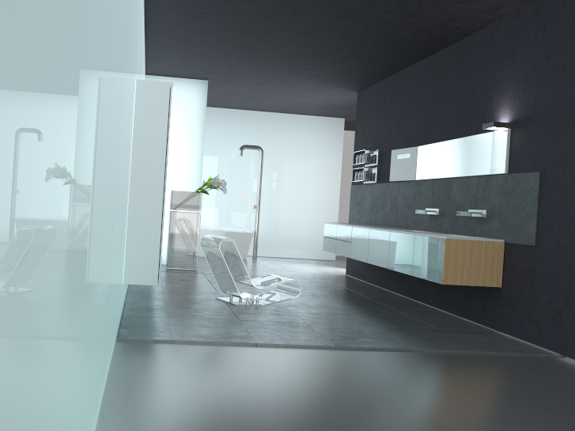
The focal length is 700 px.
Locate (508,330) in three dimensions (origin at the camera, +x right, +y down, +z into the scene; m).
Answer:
(2.52, 1.31, 8.20)

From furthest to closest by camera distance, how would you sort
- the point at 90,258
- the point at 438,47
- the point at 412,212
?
1. the point at 412,212
2. the point at 438,47
3. the point at 90,258

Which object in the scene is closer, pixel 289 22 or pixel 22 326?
pixel 22 326

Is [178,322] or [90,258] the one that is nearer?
[90,258]

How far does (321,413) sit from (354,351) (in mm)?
2163

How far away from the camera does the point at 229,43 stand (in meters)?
10.8

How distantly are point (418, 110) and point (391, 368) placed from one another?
6.13 meters

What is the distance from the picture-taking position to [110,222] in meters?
4.01

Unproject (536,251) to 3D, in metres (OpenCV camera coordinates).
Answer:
(2.68, 0.38, 7.73)

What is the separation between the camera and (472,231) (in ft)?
30.1

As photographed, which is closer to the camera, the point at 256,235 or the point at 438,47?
the point at 438,47

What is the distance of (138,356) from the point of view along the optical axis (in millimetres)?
5769

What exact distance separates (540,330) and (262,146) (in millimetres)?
11523

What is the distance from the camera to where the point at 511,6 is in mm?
8275

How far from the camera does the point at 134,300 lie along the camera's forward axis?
8.83 meters

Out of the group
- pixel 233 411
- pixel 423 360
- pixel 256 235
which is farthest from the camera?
pixel 256 235

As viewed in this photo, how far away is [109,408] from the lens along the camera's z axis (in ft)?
14.0

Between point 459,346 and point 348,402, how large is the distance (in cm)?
273

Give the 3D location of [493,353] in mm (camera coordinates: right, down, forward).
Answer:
(2028, 1369, 7077)

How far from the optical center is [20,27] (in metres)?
1.03

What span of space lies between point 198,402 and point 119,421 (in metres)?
0.65

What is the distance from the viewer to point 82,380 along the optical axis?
268 centimetres

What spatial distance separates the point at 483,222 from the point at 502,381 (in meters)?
3.35
